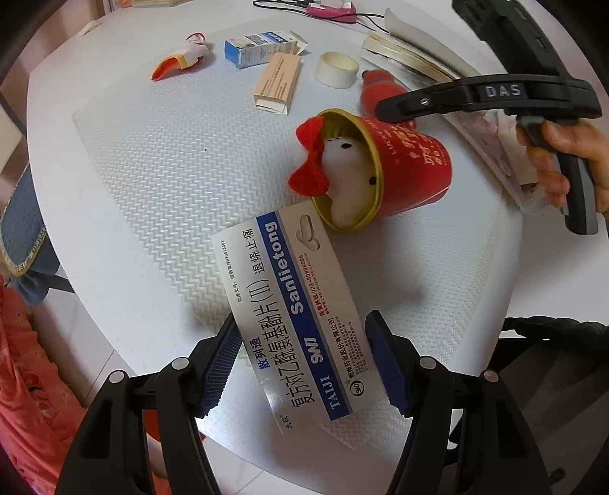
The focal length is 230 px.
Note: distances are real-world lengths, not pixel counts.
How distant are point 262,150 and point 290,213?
0.067 m

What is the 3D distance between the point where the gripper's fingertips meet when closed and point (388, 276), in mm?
66

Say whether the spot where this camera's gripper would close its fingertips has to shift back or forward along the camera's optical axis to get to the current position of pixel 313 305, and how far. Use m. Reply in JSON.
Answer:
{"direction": "back", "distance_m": 0.025}

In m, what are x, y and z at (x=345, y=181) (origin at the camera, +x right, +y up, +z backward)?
(0.022, 0.040, -0.112)

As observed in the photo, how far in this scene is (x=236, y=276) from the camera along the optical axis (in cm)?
10.8

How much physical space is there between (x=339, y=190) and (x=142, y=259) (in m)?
0.122

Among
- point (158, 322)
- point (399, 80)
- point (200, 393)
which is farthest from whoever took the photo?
point (399, 80)

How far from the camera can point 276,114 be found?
0.524 ft

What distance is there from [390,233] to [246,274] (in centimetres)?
10.3

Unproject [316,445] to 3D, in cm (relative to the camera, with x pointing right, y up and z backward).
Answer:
(0.9, -11.8, -11.7)

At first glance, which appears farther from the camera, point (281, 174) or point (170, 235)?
point (281, 174)

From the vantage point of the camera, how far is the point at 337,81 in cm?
17.4

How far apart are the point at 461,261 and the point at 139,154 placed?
0.892 ft

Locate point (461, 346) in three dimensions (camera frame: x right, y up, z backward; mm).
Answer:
(132, -69, -151)

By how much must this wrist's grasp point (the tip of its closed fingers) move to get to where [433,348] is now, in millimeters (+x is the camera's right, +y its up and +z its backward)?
(97, -29, -14)

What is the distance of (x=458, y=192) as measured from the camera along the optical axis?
0.183 metres

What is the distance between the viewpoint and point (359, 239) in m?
0.149

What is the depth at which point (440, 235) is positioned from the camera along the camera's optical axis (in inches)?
6.52

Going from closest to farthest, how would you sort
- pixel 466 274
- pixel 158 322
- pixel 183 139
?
pixel 158 322, pixel 183 139, pixel 466 274

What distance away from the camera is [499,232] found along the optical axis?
18.9cm

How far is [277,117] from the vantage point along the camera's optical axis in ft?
0.523

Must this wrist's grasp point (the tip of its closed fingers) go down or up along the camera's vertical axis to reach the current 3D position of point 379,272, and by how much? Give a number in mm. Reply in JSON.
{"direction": "up", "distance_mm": 28}

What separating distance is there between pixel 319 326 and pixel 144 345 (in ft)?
0.342

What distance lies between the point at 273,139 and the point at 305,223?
0.083m

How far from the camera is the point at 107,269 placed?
0.113 metres

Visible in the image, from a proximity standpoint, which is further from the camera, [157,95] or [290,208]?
[157,95]

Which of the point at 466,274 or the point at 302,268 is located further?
the point at 466,274
